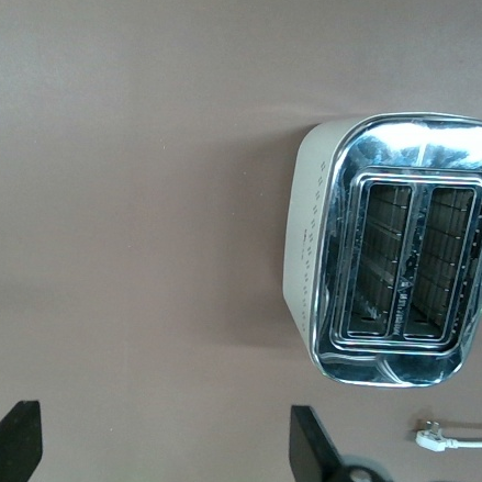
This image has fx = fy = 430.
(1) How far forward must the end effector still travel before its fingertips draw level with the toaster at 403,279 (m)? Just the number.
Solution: 0.214
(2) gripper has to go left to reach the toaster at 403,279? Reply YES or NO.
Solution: NO
